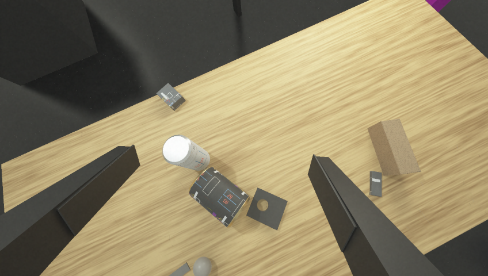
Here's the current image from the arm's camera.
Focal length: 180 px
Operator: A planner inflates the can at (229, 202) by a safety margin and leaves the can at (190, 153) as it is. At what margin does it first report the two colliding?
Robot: 15 mm
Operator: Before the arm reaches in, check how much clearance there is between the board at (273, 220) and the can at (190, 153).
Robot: 127 mm
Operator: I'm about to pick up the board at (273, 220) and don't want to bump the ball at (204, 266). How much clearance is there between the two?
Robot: 112 mm
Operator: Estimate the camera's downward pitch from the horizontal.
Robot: 74 degrees
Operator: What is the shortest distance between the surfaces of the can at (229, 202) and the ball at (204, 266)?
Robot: 77 mm
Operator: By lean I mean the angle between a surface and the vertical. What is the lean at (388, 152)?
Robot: 0 degrees
